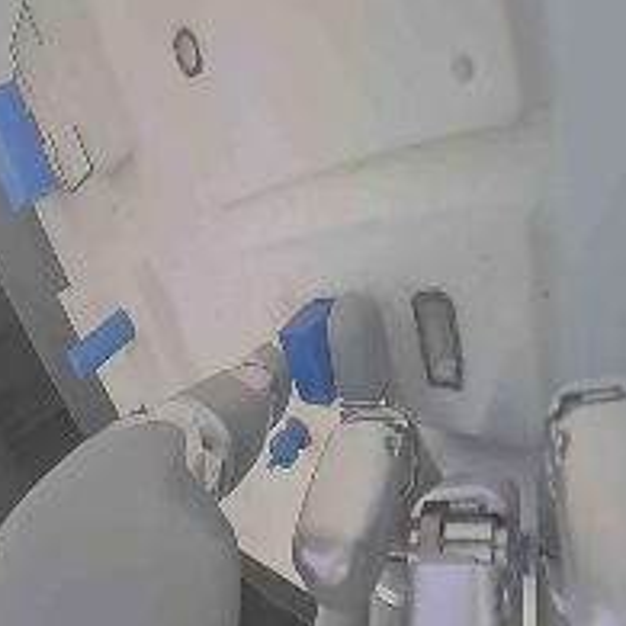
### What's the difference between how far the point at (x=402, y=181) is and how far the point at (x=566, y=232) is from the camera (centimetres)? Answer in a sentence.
Behind the point at (x=566, y=232), at a greater camera distance, sits the point at (x=402, y=181), by 2 centimeters.

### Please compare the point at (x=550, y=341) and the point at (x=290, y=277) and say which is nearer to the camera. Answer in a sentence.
Depth-wise, of the point at (x=550, y=341) and the point at (x=290, y=277), the nearer is the point at (x=550, y=341).

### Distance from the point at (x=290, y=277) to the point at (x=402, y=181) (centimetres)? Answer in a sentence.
The distance of the point at (x=402, y=181) from the point at (x=290, y=277) is about 5 centimeters.

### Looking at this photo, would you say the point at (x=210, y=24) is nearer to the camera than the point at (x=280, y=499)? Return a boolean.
true

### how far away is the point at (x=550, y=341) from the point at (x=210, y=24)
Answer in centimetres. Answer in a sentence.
A string stretched from the point at (x=210, y=24) to the point at (x=550, y=341) would measure 11 centimeters.

